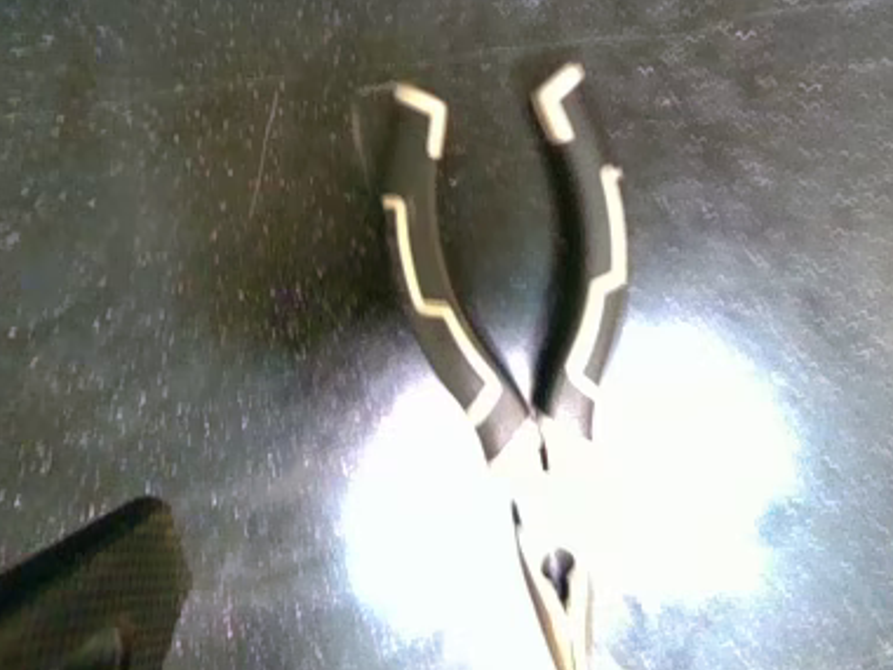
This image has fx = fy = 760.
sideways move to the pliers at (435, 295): 1.2 inches to the left
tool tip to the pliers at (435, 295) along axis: 3.7 inches
